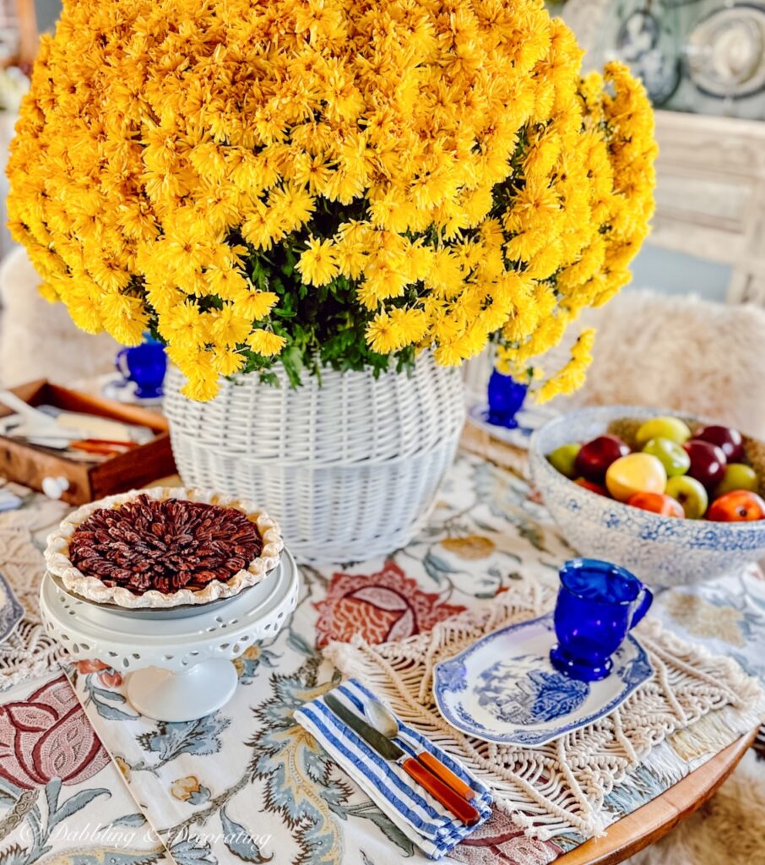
what length is the blue and white transferware plate at column 528, row 687
In inches, please. Round it.
9 inches.

Figure out whether the white wicker planter or the white pedestal cake stand is nearer the camera.
The white pedestal cake stand.

Along the viewing direction, how far away is the amber handled utensil at column 405, row 763? In inches, please. Round it.
45 inches.

